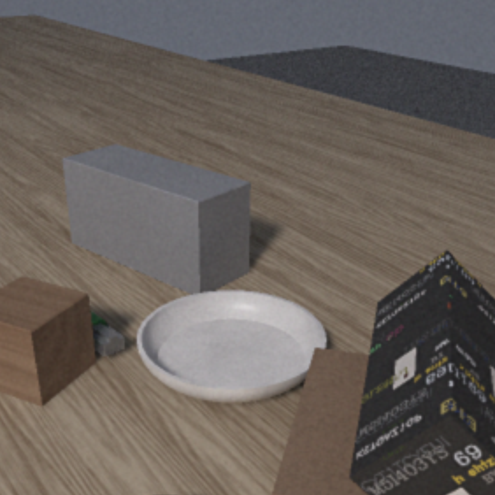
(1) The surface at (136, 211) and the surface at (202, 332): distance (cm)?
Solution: 9.1 centimetres
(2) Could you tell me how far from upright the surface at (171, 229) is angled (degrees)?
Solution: 0 deg
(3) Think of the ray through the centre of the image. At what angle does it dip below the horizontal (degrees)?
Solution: 24 deg
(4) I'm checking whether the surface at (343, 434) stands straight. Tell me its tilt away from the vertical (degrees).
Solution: 90 deg
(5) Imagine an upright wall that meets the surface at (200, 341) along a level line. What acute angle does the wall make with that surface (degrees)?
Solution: 90 deg
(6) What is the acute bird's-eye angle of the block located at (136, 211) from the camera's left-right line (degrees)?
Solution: 40 deg
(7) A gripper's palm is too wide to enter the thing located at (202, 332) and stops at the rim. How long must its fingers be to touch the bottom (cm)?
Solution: 1.2 centimetres
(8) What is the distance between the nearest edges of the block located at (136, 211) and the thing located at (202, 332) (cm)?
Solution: 1.9 centimetres
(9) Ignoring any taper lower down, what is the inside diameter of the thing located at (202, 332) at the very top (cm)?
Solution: 8.5 centimetres
